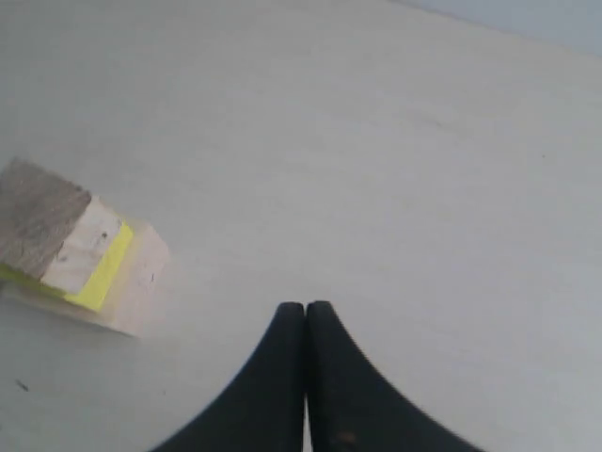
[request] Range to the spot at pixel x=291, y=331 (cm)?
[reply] 9.7 centimetres
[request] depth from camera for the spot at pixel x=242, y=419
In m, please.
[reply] 0.068 metres
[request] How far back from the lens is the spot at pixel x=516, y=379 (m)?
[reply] 0.402 metres
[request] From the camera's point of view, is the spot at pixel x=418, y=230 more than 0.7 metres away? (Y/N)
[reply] N
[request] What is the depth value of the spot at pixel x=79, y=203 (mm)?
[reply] 280 millimetres
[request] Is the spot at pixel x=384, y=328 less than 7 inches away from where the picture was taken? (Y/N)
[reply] N
